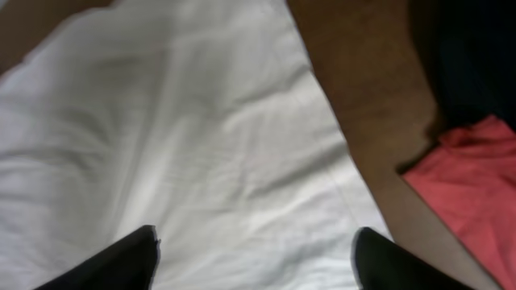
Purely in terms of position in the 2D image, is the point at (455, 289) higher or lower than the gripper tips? lower
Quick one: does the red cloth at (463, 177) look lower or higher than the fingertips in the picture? higher
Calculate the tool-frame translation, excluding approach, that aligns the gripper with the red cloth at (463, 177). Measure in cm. right 17.7, down 4.7
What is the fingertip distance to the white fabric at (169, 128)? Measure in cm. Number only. 25.9
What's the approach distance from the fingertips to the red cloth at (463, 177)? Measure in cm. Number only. 12.0
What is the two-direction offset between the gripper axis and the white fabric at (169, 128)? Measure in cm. left 10.8, down 4.6
